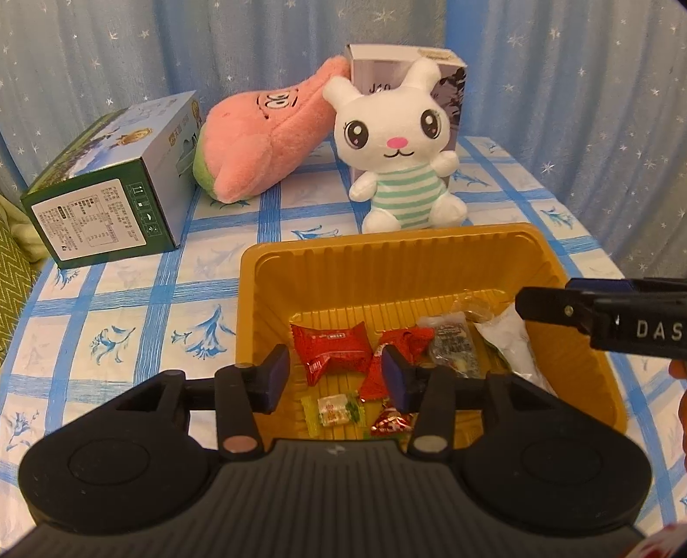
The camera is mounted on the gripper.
What distance separates the spot at pixel 201,295 from the camera? Tell me briefly.
Answer:
Somewhere near 0.309 m.
Measure the straight-line distance from the spot at pixel 336,375 to the spot at pixel 91,155. Answer in a sentence.
Answer:
I'd say 0.374 m.
What's the camera's distance to the spot at pixel 91,155? Tell me briefly.
Answer:
0.282 m from the camera.
Length of the straight line joining the spot at pixel 177,166 and the spot at pixel 201,295? Tell me briefly.
Answer:
~0.178 m
Depth-wise, which is further back, the spot at pixel 336,375 or the spot at pixel 177,166? Answer in a sentence.
Answer:
The spot at pixel 177,166 is more distant.
Estimate the distance from the camera to the spot at pixel 78,368. Tell me briefly.
Answer:
Depth: 0.241 m.
